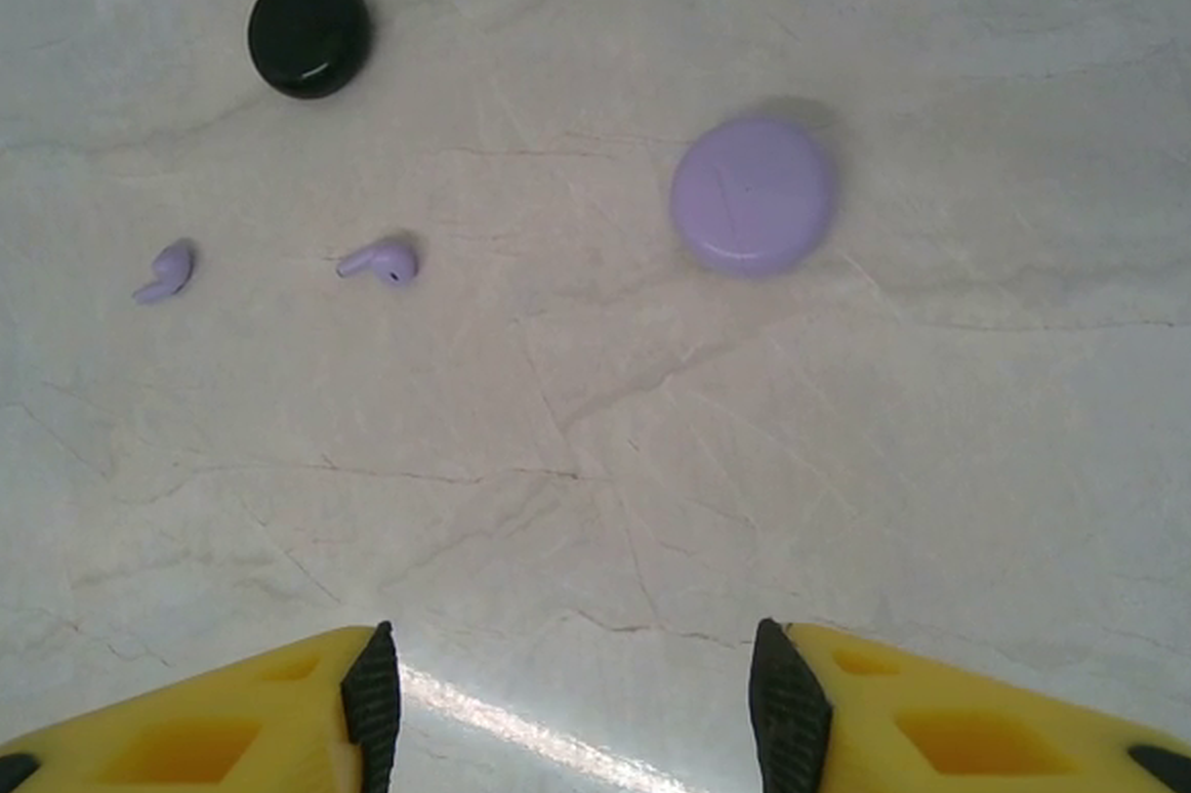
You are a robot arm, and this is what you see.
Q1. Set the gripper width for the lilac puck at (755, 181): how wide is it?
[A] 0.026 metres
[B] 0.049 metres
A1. B

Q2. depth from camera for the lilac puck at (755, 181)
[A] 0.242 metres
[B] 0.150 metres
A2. A

